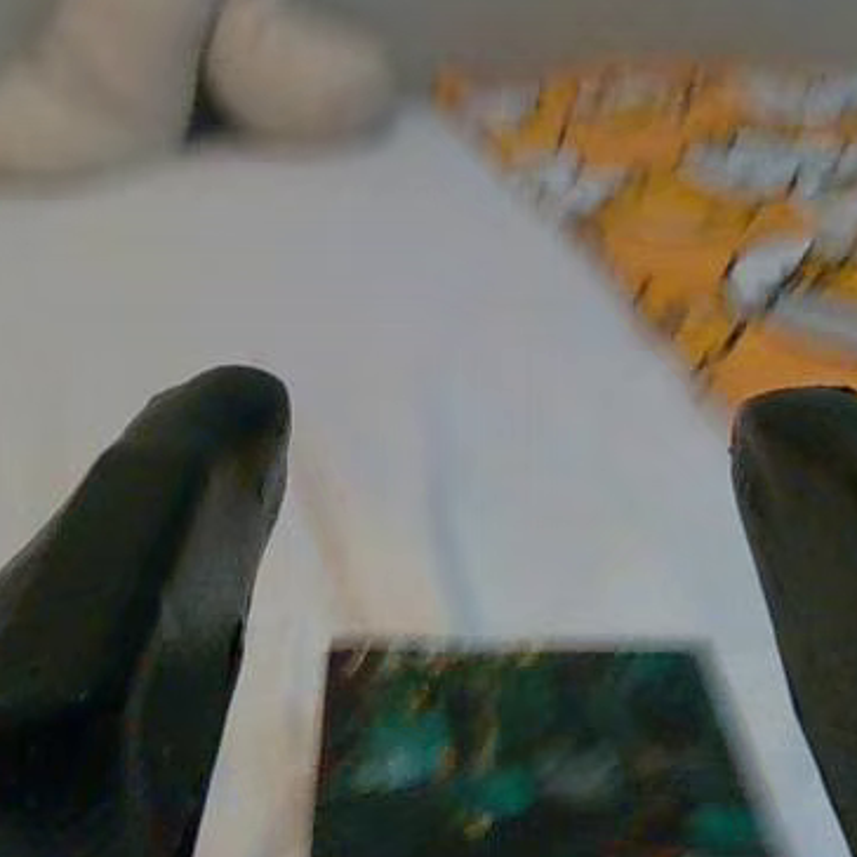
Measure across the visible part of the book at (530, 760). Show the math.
Physical size ≈ 13.7 cm
Endpoints: (321, 760), (735, 760)
Apparent size = 735 - 321 = 414 px
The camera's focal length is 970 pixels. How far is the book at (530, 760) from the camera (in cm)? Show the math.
Depth = focal length · physical size / apparent size = 970 · 13.7 / 414 = 32.1 cm
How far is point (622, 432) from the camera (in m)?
0.524
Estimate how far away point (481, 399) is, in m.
0.561
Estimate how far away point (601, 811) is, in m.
0.302
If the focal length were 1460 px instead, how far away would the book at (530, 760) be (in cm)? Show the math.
Depth = focal length · physical size / apparent size = 1460 · 13.7 / 414 = 48.3 cm
